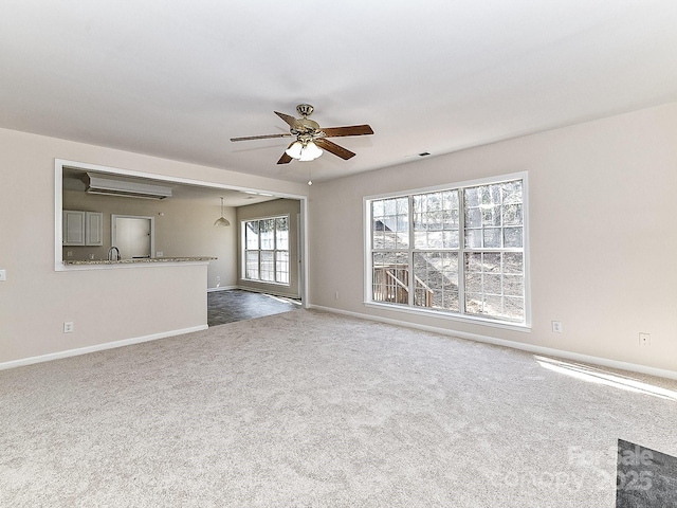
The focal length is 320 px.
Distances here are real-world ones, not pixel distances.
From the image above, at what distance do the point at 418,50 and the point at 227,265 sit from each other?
8459mm

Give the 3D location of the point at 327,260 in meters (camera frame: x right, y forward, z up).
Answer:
(-0.21, 6.07, -0.13)

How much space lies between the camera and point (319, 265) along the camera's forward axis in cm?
621

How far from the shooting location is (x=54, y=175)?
3652 mm

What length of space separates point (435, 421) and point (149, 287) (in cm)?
400

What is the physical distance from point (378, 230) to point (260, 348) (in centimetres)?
269

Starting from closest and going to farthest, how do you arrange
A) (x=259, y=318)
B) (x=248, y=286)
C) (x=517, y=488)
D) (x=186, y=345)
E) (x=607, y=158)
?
(x=517, y=488) < (x=607, y=158) < (x=186, y=345) < (x=259, y=318) < (x=248, y=286)

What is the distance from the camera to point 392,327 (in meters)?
4.84

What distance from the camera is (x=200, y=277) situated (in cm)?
501

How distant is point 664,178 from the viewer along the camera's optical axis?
2955 mm

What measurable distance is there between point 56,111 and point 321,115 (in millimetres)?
2407

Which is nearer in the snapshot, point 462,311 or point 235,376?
point 235,376

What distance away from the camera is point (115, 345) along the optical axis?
4.06m

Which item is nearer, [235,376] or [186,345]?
[235,376]

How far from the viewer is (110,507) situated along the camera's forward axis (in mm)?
1514

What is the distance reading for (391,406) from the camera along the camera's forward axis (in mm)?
2449

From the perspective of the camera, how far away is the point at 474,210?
4254 millimetres

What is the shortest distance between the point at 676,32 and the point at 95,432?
439 cm

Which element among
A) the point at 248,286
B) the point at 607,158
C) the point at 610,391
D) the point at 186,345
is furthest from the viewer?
the point at 248,286

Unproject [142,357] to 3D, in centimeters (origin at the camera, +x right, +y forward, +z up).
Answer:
(-220, 363, -116)

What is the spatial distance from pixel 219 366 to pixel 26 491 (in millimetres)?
1727

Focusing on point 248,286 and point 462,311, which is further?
point 248,286

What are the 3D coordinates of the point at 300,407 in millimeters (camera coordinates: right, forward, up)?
(-283, 2439, -1160)
